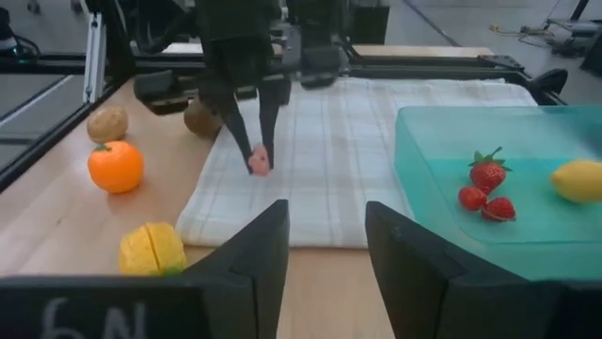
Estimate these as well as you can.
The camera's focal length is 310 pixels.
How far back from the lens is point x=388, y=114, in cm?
46.1
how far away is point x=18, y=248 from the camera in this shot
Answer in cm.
28.1
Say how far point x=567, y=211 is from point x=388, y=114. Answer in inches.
9.5
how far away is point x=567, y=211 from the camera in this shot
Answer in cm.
31.3
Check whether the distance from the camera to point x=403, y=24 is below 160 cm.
no
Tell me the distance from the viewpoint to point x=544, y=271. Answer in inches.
8.8
